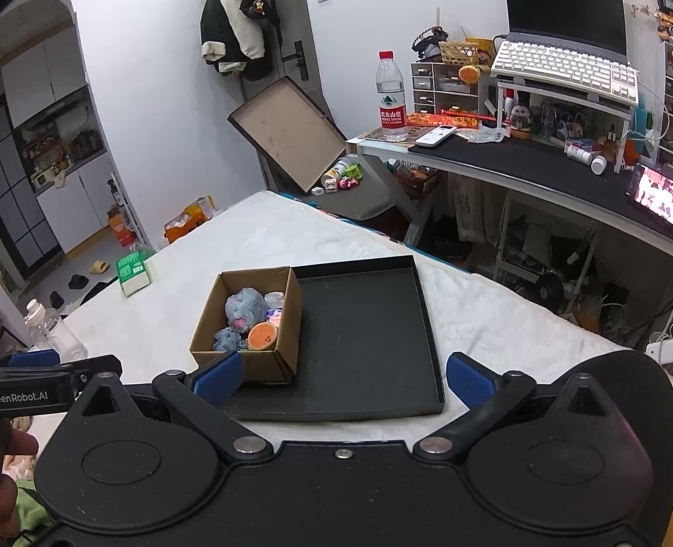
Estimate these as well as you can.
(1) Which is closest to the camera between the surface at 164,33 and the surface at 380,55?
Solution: The surface at 380,55
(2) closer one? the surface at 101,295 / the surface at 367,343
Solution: The surface at 367,343
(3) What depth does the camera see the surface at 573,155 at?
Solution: 51.7 centimeters
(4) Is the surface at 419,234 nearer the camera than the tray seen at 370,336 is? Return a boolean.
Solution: False
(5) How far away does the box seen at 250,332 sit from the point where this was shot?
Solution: 53.4 centimeters
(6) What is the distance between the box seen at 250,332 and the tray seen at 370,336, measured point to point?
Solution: 21.3 centimeters
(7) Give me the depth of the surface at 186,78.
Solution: 146.4 centimeters
